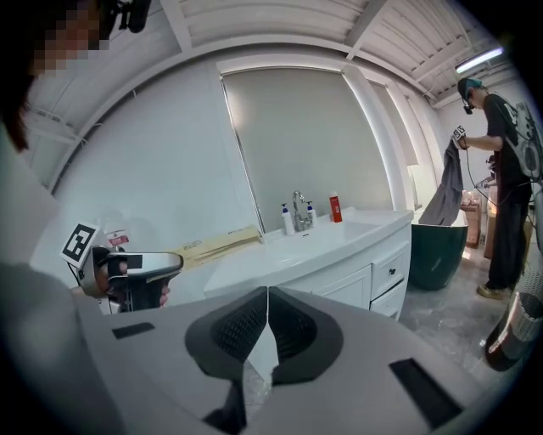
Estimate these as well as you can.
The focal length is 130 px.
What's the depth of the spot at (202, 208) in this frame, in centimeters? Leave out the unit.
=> 80.5
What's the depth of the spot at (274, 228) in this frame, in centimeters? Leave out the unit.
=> 101.6
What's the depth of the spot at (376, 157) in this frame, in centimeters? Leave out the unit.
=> 112.7
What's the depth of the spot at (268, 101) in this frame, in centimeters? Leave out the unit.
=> 94.1
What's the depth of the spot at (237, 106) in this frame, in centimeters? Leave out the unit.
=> 90.8
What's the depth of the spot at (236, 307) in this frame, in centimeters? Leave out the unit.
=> 7.2
